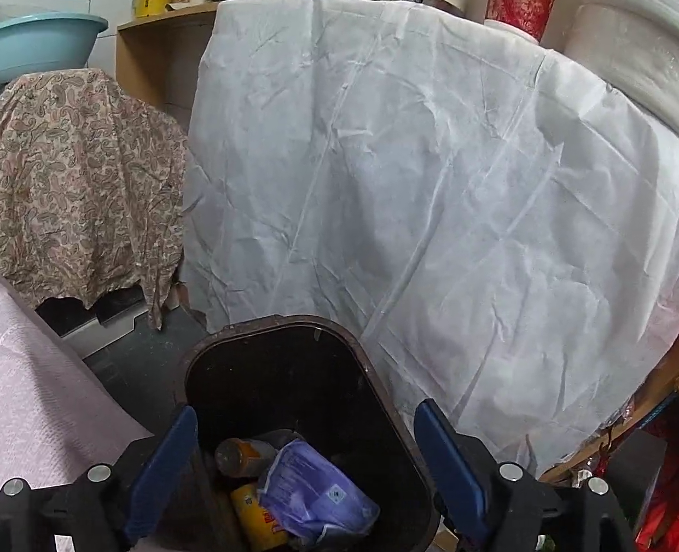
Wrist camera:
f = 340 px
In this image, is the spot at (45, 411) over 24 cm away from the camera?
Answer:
Nope
